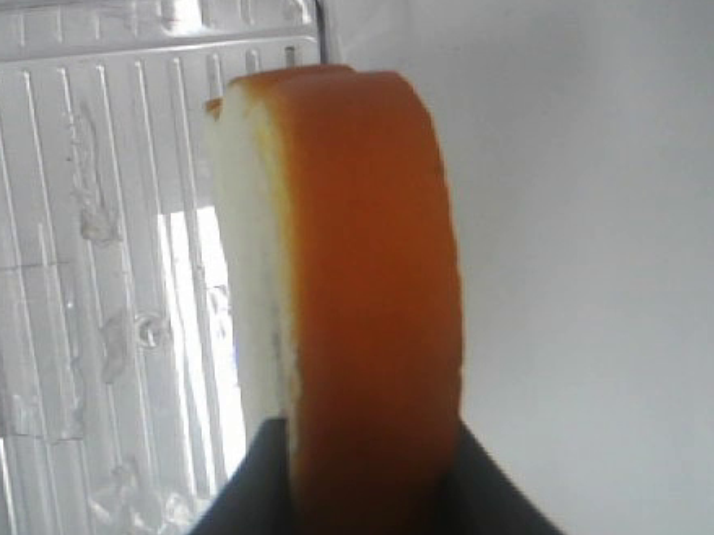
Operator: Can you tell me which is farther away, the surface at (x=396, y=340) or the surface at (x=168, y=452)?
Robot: Between the surface at (x=168, y=452) and the surface at (x=396, y=340), the one that lies farther from the camera is the surface at (x=168, y=452).
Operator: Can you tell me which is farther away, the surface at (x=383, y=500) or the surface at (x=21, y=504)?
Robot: Between the surface at (x=21, y=504) and the surface at (x=383, y=500), the one that lies farther from the camera is the surface at (x=21, y=504).
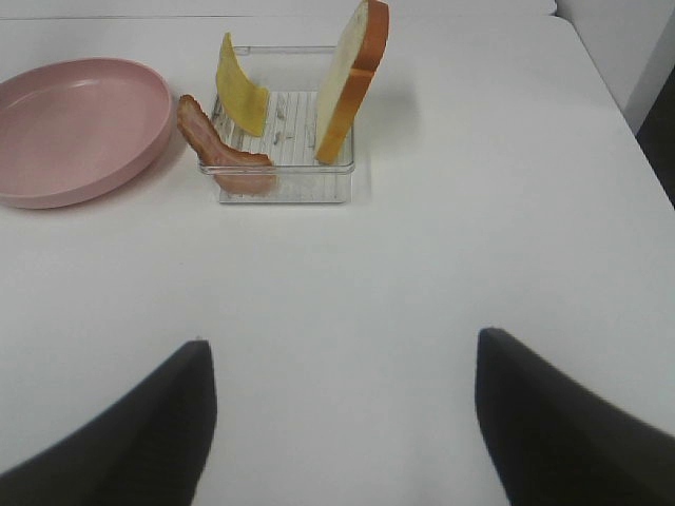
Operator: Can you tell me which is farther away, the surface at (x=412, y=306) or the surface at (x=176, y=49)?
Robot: Between the surface at (x=176, y=49) and the surface at (x=412, y=306), the one that lies farther from the camera is the surface at (x=176, y=49).
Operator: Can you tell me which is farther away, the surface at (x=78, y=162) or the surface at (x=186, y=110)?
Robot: Between the surface at (x=186, y=110) and the surface at (x=78, y=162), the one that lies farther from the camera is the surface at (x=78, y=162).
